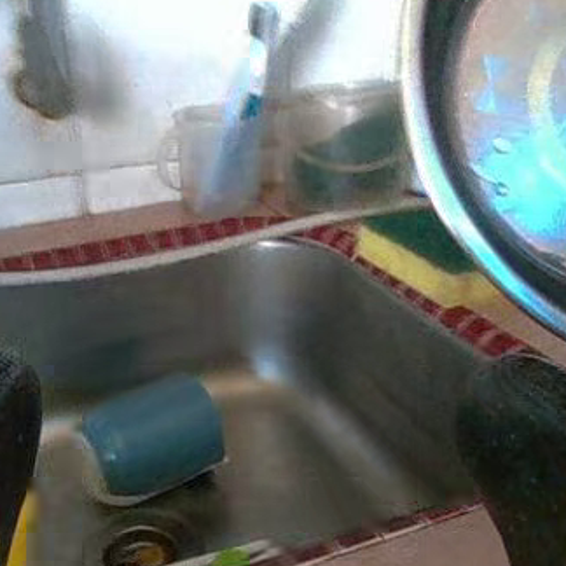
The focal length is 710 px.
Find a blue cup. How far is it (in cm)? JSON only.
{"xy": [151, 434], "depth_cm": 48.4}
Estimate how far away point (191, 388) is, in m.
0.505
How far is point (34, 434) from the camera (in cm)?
10.0
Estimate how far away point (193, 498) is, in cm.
51.1
